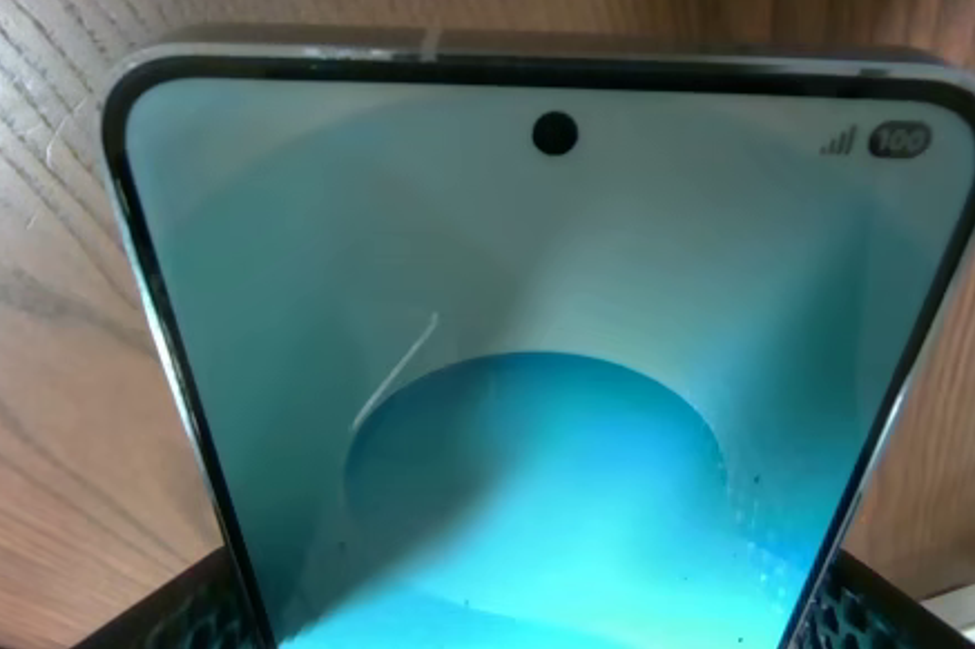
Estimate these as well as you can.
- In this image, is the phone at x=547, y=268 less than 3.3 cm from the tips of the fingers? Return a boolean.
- False
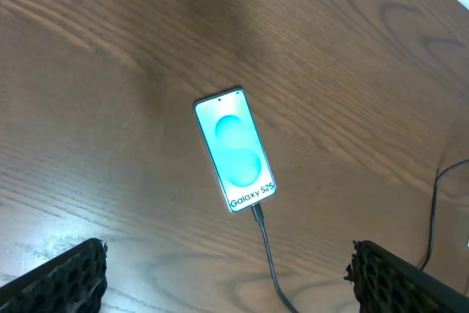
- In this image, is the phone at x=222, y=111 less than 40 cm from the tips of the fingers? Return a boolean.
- True
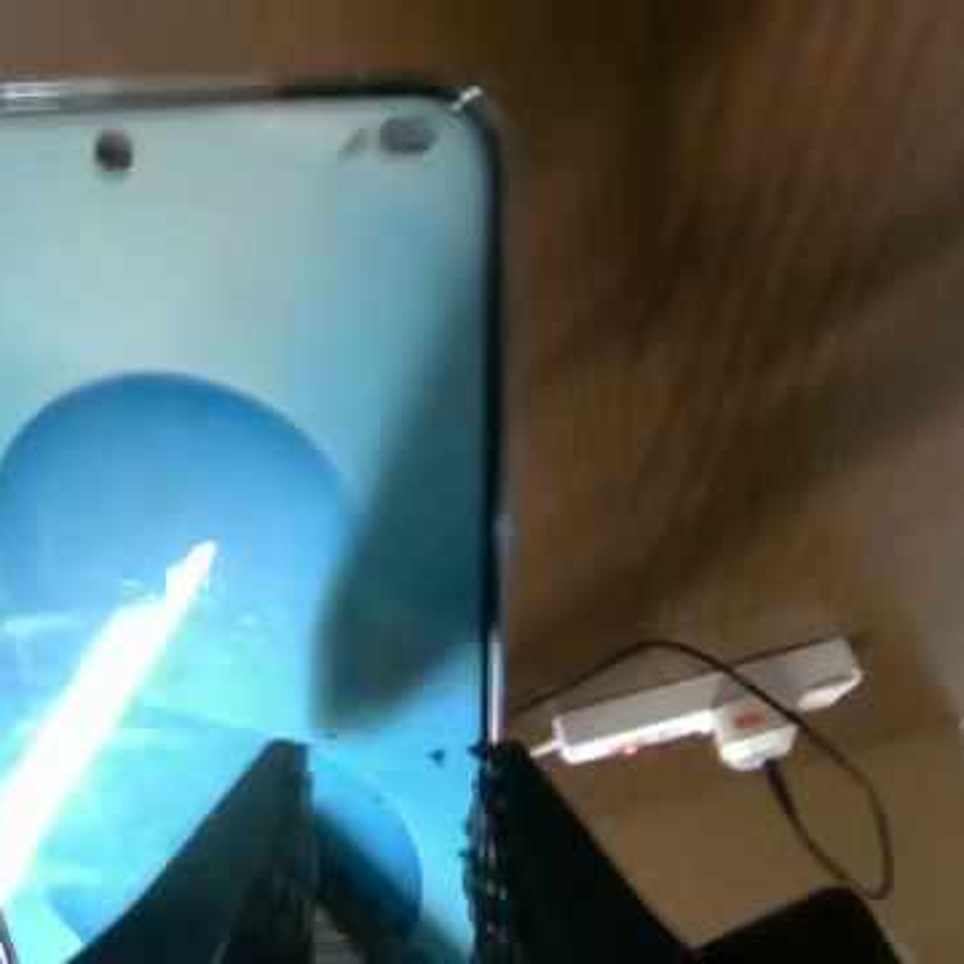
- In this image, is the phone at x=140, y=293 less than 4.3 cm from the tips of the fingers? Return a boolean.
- False
